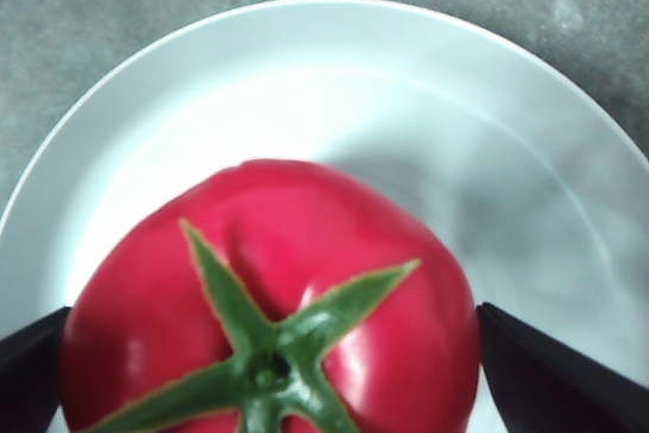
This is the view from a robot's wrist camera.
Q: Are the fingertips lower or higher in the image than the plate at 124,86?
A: In the image, the fingertips appear lower than the plate at 124,86.
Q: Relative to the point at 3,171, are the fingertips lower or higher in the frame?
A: In the frame, the fingertips appear lower than the point at 3,171.
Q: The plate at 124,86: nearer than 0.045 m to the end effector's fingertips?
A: No.
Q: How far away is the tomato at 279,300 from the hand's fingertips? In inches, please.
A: Close to 1.6 in.
